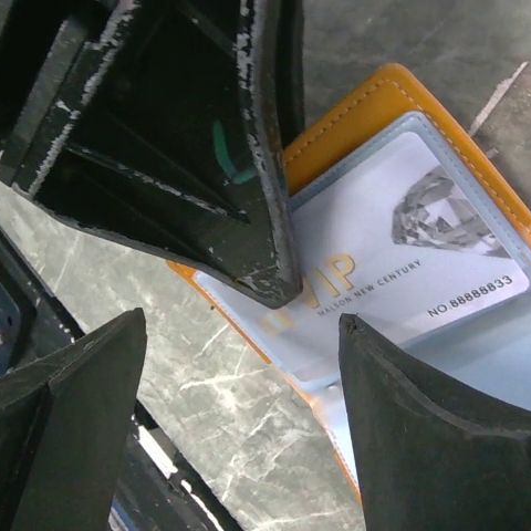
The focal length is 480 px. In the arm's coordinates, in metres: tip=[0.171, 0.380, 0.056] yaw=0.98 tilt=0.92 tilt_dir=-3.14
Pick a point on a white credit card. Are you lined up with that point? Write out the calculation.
White credit card: at (406, 262)
Where the gripper would land if lowered straight down: (312, 298)
Error right in the picture ≈ 0.044 m
Error up in the picture ≈ 0.020 m
Picture right, in the arm's axes = (cos(yaw), sin(yaw)) = (cos(0.98), sin(0.98)) = (0.557, 0.830)
Picture up, in the arm's axes = (-sin(yaw), cos(yaw)) = (-0.830, 0.557)
Move = error right * picture right + error up * picture up = 0.044 * (0.557, 0.830) + 0.020 * (-0.830, 0.557) = (0.008, 0.048) m
New position = tip + move = (0.171, 0.380) + (0.008, 0.048) = (0.179, 0.428) m
Distance to move = sqrt(0.008^2 + 0.048^2) = 0.049 m
Lined up (within 0.02 m)? 0.049 >= 0.02, so no
